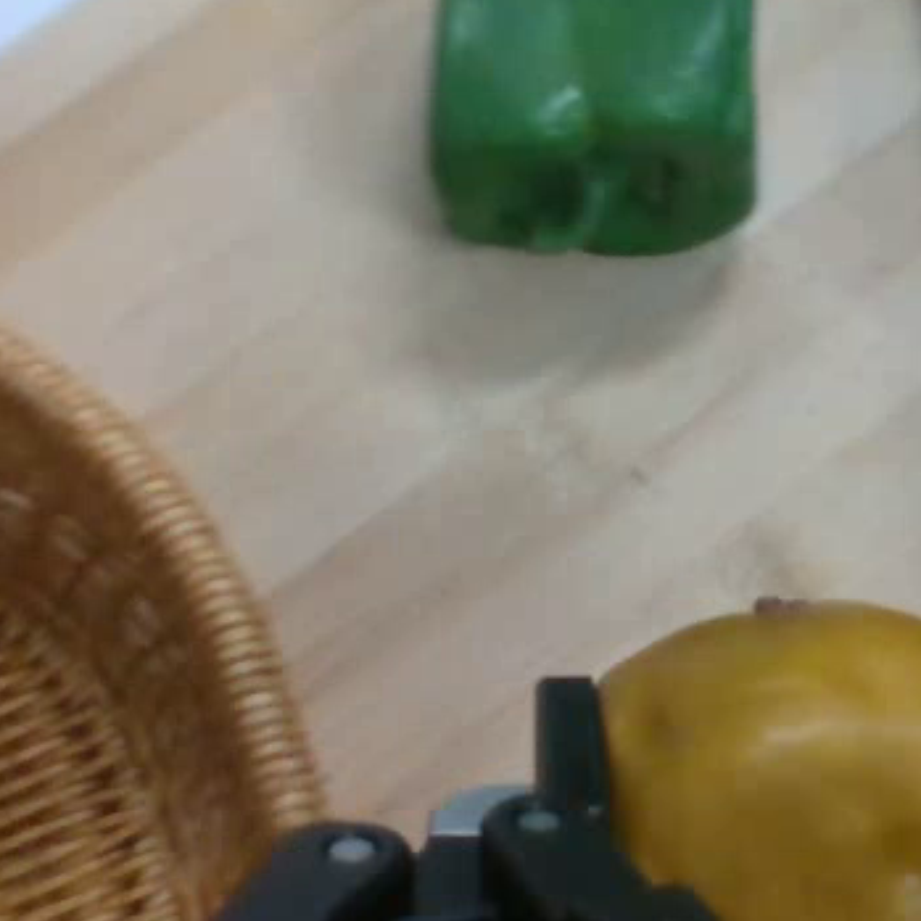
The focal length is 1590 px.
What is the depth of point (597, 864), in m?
0.124
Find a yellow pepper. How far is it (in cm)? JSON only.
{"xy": [829, 790], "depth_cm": 14.6}
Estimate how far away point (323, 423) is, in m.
0.342
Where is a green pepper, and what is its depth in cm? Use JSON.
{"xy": [592, 35], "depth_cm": 28.5}
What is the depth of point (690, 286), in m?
0.343
